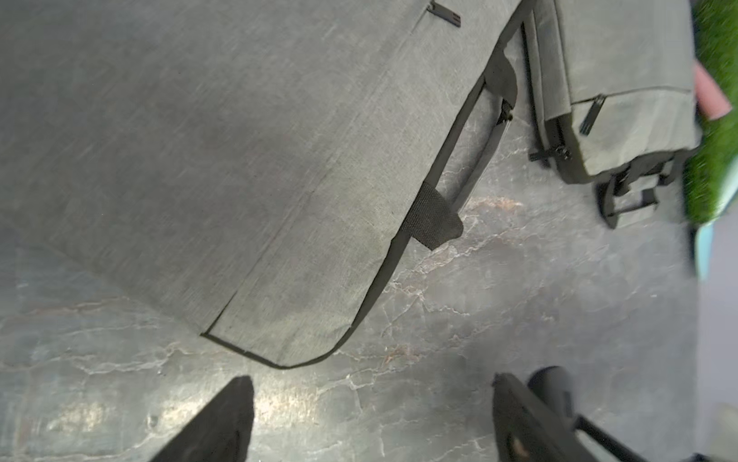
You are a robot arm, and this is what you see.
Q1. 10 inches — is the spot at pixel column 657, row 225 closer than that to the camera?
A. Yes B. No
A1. B

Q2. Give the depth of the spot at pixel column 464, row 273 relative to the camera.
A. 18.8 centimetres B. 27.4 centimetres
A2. B

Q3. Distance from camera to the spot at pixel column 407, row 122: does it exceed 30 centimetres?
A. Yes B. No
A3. B

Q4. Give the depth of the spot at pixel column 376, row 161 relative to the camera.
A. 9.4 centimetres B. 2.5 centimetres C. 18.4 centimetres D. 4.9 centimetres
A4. C

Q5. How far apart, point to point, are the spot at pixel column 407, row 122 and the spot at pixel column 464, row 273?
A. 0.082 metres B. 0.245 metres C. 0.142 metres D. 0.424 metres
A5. C

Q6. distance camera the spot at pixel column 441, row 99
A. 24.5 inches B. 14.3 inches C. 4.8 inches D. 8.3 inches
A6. D

